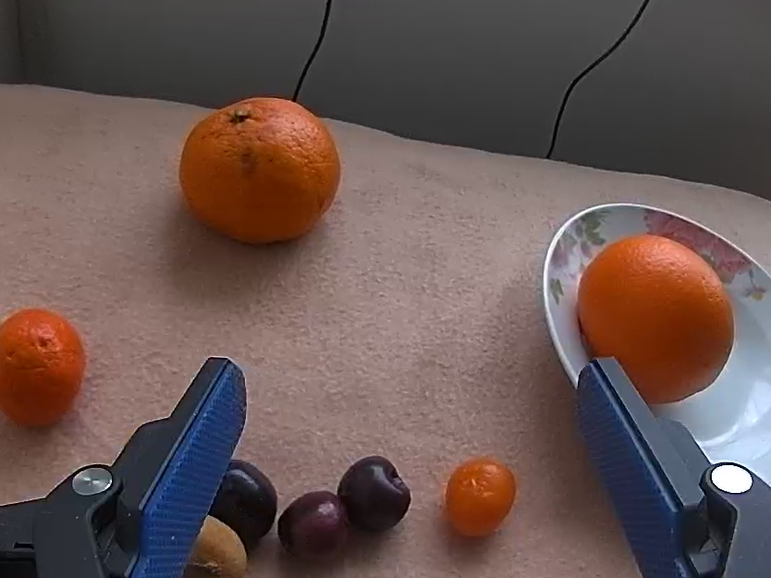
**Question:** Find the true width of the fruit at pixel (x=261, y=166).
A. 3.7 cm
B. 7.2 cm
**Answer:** B

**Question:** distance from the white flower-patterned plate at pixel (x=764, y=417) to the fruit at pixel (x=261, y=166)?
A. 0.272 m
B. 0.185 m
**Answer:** A

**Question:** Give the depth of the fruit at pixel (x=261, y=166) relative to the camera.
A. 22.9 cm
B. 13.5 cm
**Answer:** A

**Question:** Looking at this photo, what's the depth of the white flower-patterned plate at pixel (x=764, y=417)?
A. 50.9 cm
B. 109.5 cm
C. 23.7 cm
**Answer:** C

